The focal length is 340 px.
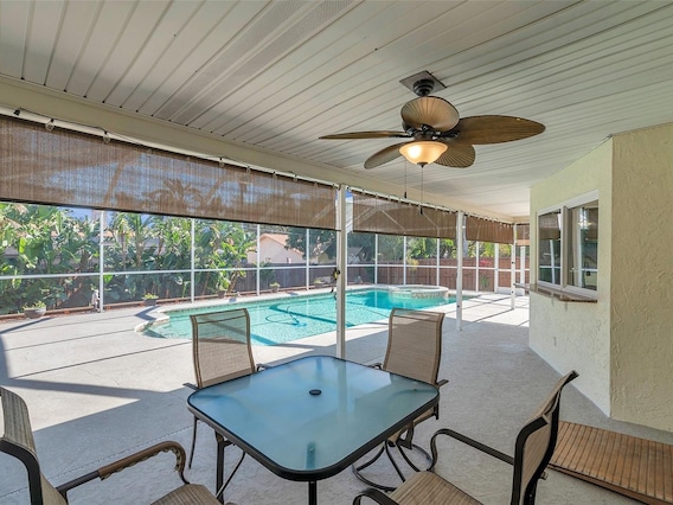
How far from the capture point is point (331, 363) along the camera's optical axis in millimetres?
2625

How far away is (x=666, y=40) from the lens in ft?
5.40

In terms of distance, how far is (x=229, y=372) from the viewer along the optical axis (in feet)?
8.50

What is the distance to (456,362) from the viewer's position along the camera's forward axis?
4652 mm

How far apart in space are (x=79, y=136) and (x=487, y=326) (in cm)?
698

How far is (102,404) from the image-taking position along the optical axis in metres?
3.30

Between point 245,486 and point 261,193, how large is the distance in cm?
244

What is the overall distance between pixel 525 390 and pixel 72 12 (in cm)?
467

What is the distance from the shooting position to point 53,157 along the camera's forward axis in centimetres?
229

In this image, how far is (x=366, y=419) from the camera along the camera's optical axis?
5.69 ft

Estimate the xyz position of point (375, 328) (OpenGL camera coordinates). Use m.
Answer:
(0.77, -1.52, -6.71)

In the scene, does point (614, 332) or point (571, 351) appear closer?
point (614, 332)

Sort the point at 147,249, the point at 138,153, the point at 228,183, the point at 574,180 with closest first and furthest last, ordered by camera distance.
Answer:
the point at 138,153 → the point at 228,183 → the point at 574,180 → the point at 147,249

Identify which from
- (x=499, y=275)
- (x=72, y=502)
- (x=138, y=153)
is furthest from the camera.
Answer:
(x=499, y=275)

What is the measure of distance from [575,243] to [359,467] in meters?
3.55

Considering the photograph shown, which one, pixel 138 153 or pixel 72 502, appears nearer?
pixel 72 502

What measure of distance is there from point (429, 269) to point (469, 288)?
1836 mm

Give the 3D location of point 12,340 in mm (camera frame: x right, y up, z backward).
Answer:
(-5328, -1454, -5640)

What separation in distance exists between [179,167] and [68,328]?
5782 mm

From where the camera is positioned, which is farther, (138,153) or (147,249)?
(147,249)

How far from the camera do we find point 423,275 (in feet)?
47.5

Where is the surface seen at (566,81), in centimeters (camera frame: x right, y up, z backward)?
(141, 104, -205)

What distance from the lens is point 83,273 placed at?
861 centimetres
